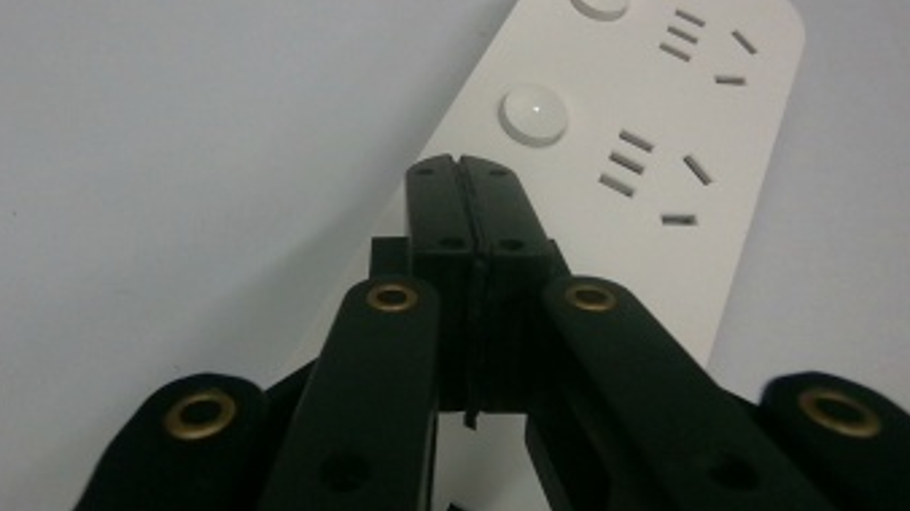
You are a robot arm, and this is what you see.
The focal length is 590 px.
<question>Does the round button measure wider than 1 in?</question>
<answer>no</answer>
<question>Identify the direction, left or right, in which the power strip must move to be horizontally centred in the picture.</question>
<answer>left</answer>
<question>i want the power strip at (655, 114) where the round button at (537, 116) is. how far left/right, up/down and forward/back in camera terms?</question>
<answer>left by 1.1 in, down by 0.1 in and back by 0.2 in</answer>
